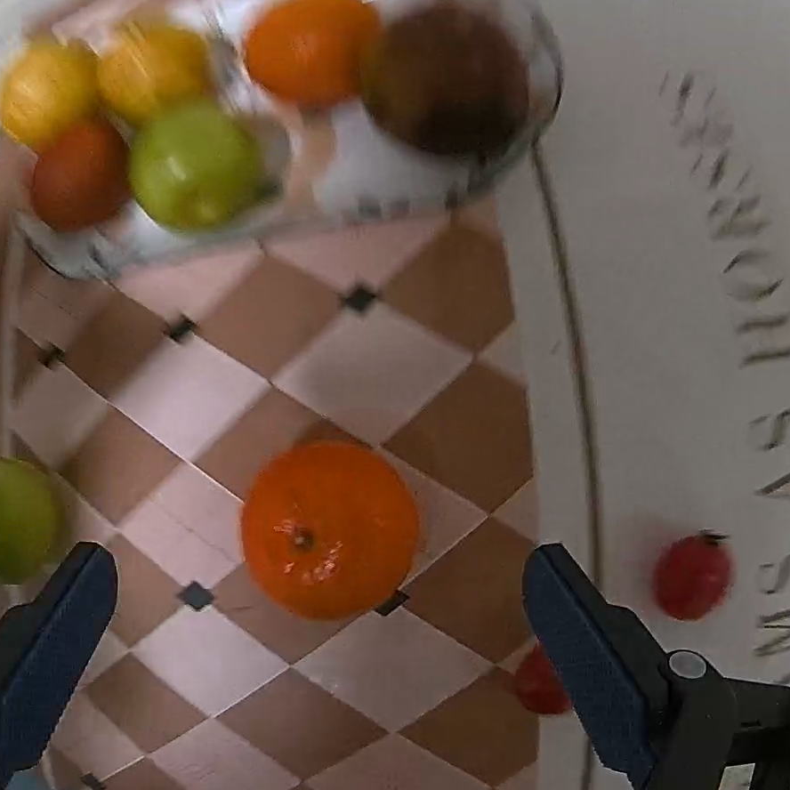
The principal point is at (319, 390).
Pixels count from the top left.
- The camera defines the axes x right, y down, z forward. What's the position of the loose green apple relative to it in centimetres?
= (-14.3, 5.5, 21.9)
